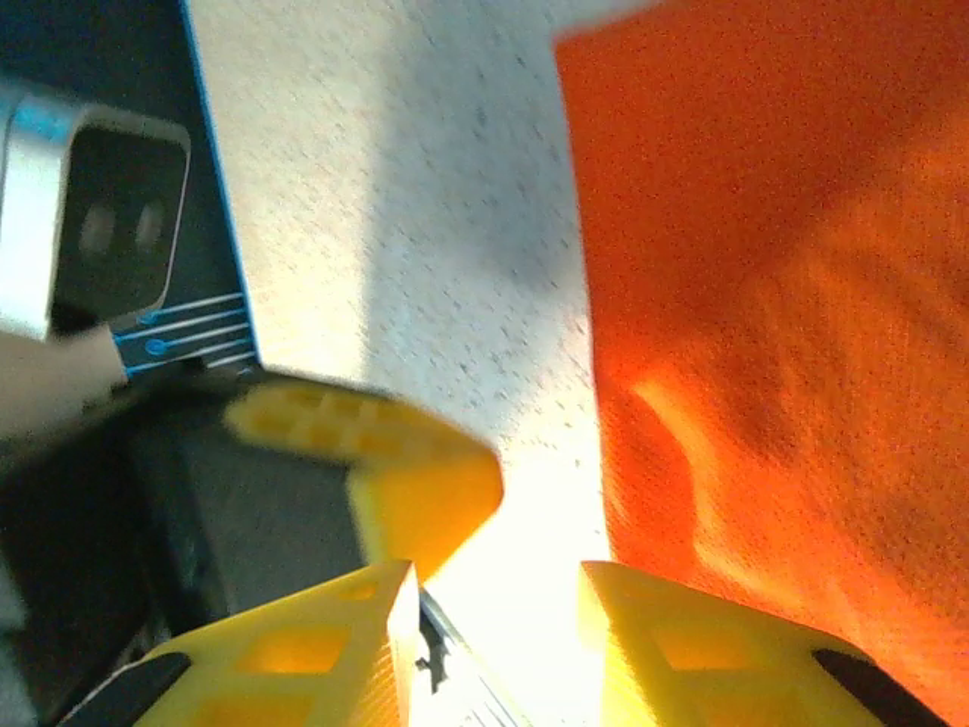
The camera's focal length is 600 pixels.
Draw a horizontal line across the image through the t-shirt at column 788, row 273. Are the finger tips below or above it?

below

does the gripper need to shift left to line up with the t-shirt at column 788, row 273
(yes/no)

no

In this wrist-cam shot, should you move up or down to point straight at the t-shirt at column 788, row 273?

up

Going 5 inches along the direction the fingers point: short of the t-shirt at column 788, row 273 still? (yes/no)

no

